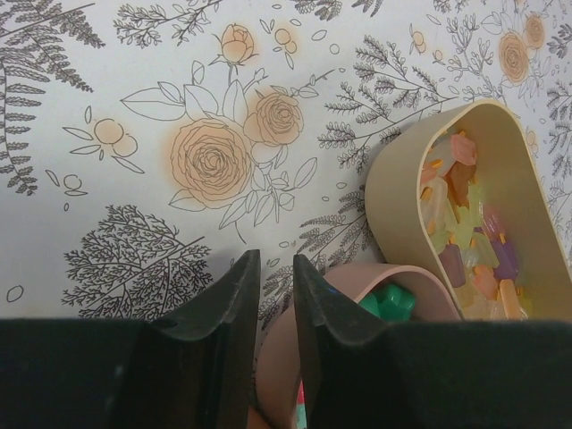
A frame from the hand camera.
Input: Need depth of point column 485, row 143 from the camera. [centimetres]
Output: 21.5 centimetres
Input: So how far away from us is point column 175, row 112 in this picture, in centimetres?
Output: 15.2 centimetres
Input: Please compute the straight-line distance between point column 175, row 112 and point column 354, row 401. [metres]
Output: 0.140 metres
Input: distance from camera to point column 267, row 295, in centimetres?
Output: 17.4 centimetres
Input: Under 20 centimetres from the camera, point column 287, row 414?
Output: yes
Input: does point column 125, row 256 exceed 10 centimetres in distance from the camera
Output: yes
